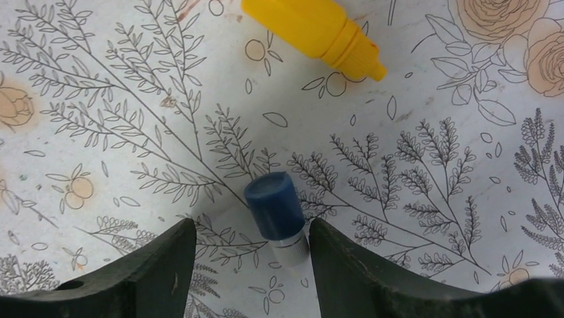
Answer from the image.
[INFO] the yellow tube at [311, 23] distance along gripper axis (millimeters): 36
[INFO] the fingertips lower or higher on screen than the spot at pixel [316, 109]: lower
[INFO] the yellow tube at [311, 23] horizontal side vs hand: right
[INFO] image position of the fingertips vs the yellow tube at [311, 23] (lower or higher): lower
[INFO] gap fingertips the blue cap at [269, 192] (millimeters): 25
